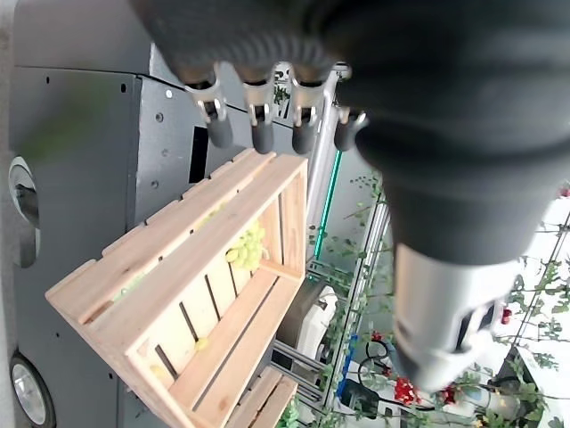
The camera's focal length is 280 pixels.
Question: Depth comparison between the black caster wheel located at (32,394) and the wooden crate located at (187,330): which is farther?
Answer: the black caster wheel

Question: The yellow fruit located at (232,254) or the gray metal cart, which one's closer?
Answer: the gray metal cart

